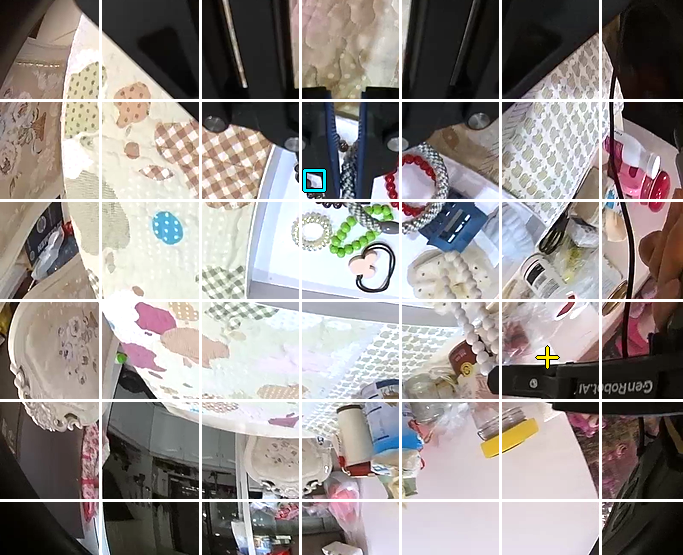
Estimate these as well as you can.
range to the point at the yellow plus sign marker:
38.9 cm
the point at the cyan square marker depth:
23.1 cm
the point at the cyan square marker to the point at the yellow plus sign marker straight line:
52.2 cm
